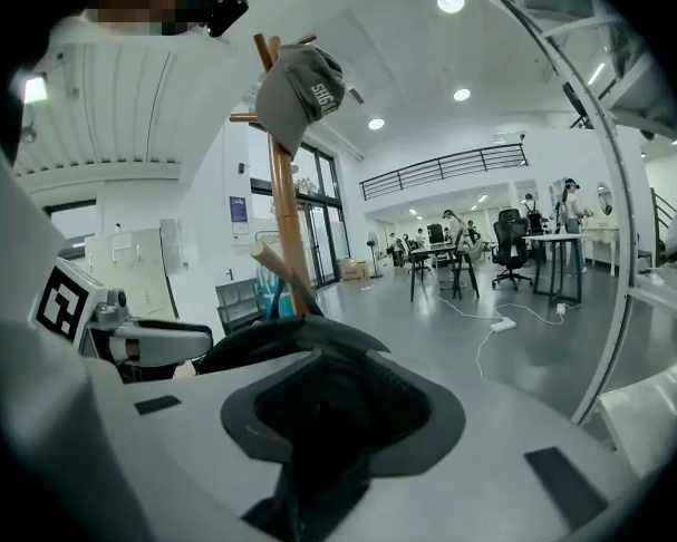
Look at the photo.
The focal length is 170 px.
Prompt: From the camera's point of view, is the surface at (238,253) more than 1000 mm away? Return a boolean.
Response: true

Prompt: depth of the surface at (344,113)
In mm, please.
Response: 3758 mm

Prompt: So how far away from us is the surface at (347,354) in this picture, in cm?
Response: 13.5 cm

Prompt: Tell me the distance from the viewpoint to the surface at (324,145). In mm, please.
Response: 4578 mm

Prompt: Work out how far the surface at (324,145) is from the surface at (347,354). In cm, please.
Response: 601.9 cm

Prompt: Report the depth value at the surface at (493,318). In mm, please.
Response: 1302 mm

